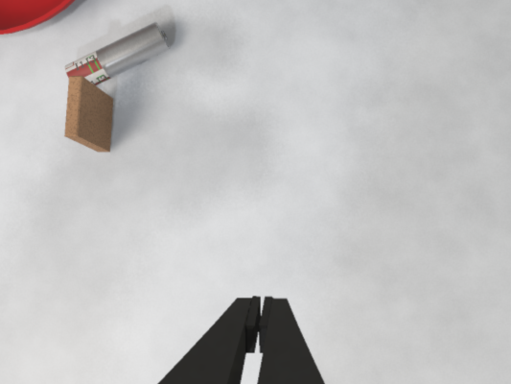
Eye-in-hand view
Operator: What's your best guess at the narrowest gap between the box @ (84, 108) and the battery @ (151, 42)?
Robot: approx. 0.007 metres
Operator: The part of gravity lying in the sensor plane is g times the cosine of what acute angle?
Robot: approx. 78°
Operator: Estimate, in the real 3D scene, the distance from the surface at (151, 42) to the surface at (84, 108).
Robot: approx. 0.066 metres
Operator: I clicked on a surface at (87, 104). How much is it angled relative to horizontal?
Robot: approx. 90°
